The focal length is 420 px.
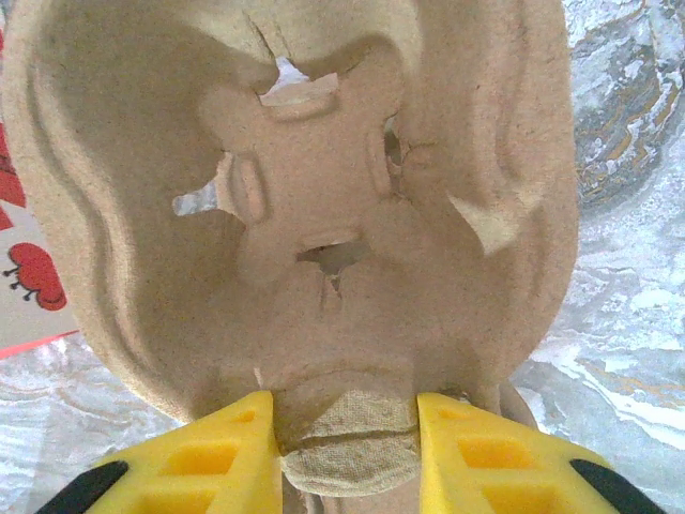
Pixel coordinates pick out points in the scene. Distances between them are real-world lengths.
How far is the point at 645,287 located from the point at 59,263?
225mm

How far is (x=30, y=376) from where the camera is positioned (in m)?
0.26

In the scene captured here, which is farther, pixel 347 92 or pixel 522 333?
pixel 347 92

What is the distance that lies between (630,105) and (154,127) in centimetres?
20.2

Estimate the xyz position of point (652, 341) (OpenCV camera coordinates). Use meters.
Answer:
(0.143, 0.039, 0.192)

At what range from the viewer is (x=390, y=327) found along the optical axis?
96 mm

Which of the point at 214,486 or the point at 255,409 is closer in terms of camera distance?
the point at 214,486

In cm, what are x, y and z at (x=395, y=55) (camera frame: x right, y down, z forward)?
(1.2, -4.5, 9.3)

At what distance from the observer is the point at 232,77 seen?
3.95 inches

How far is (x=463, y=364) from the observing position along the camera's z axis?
0.09m

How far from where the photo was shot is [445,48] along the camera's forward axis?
0.261 ft

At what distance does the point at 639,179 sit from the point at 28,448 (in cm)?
37.3

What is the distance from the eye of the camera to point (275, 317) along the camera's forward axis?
0.349 ft

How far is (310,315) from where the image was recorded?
4.05 inches

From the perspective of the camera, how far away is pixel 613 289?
193 mm

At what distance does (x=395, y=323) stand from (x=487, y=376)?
0.02 metres

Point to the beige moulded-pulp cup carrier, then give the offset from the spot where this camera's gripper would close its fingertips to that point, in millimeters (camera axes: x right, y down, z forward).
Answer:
[311,161], offset (-10, -62, 21)

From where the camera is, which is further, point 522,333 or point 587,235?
point 587,235
